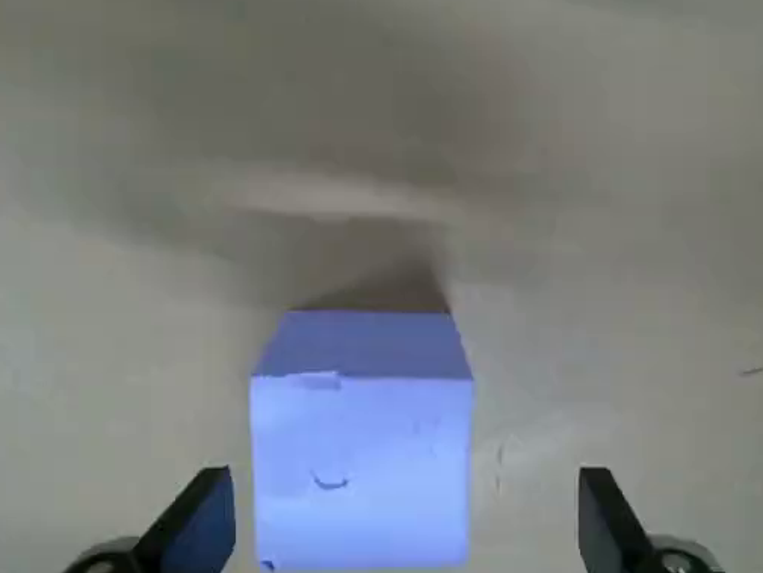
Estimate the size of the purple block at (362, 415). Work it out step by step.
Physical size ≈ 8.0 cm
Edges: (362, 312), (362, 569)
Size in pixels = 569 − 312 = 257 px
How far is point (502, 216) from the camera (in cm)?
20.6
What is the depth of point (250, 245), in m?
0.201
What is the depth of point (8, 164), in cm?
18.9
